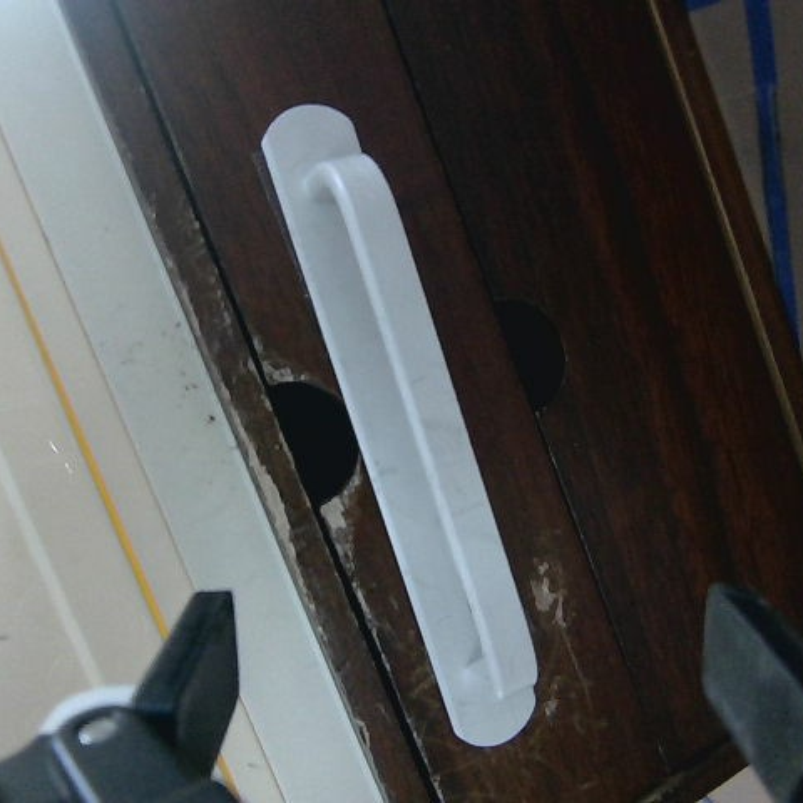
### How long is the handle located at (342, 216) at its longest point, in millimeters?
207

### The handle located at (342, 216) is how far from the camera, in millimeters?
228

